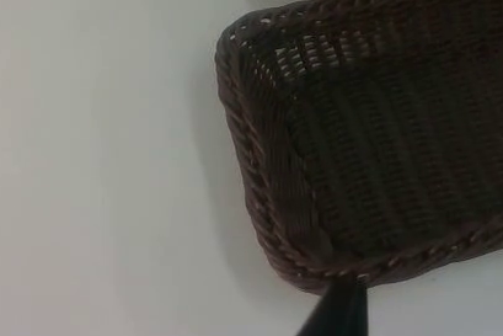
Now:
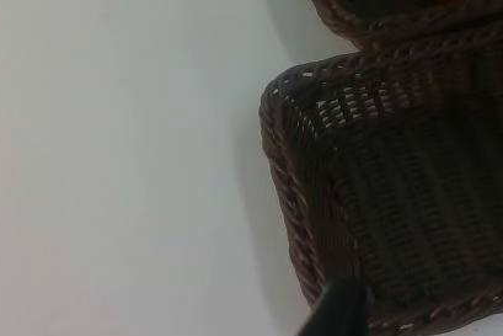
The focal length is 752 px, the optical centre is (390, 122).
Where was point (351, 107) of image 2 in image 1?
[310, 56]
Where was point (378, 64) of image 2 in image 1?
[338, 12]
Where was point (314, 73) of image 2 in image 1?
[272, 19]
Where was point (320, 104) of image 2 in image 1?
[279, 51]
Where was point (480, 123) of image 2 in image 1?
[442, 74]
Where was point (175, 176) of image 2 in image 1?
[127, 124]
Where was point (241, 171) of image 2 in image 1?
[197, 120]
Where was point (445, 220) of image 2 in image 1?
[405, 171]
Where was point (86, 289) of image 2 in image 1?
[35, 238]
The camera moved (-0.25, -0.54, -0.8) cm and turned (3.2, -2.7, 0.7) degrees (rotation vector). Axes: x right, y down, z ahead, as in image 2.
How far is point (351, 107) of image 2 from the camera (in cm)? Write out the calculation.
Same point in image 1: (310, 56)
Lens distortion: small
With the camera's turn undone = (310, 56) rotated by (-3.2, 2.7, -0.7) degrees = (345, 99)
Disparity in y = 99 - 107 = -8 px, too small to triangulate
Depth ~ 51.9 cm
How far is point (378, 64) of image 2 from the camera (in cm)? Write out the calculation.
Same point in image 1: (338, 12)
Lens distortion: small
With the camera's turn undone = (338, 12) rotated by (-3.2, 2.7, -0.7) degrees = (373, 55)
Disparity in y = 55 - 64 = -9 px, too small to triangulate
Depth ~ 50.3 cm
